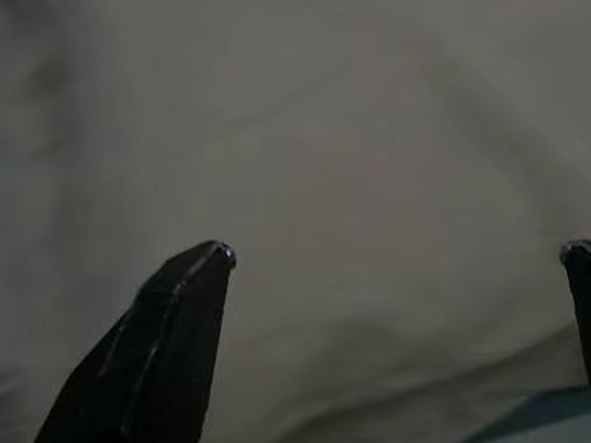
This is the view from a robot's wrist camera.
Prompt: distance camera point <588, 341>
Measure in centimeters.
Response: About 10.1cm

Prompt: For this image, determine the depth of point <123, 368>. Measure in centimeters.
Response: About 7.7cm

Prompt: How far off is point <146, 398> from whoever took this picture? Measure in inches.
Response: About 3.0in

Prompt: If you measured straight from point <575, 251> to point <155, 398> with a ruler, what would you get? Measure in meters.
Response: About 0.076m

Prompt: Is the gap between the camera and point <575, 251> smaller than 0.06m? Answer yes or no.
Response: No

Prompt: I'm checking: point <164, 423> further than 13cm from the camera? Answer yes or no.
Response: No

